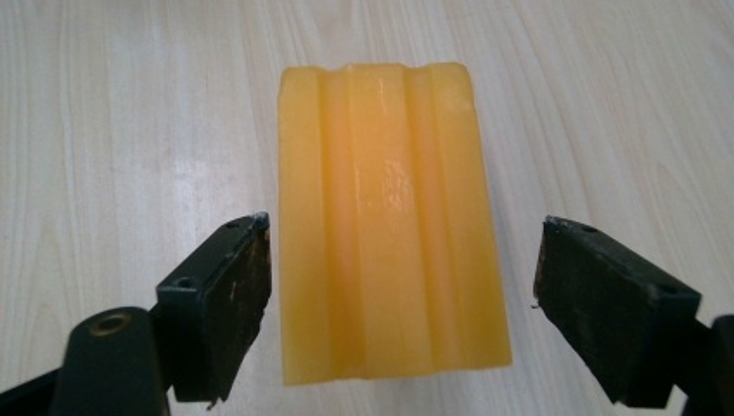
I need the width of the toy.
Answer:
7.0 cm.
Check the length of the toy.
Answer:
10.6 cm.
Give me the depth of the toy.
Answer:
12.3 cm.
